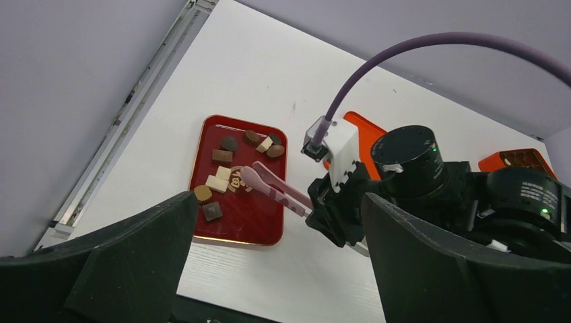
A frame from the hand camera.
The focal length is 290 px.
how far apart the red tray at (249,225) and the surface at (118,68)
Answer in inches.
approximately 14.4 inches
Need depth of the surface at (312,296) from the camera. Answer in inches.
approximately 19.2 inches
Compute the norm of the vector from the surface at (469,299) to the surface at (159,214). Answer in inches.
approximately 3.9 inches
How far is the red tray at (249,225) from where the picture was taken in inches?
approximately 19.9 inches
How far from the surface at (312,296) is the surface at (297,111) in inches?
approximately 15.1 inches
The surface at (196,27) — depth in inches?
approximately 27.6 inches
From where this photo was taken, how far away is the surface at (469,299) in inches?
approximately 2.4 inches
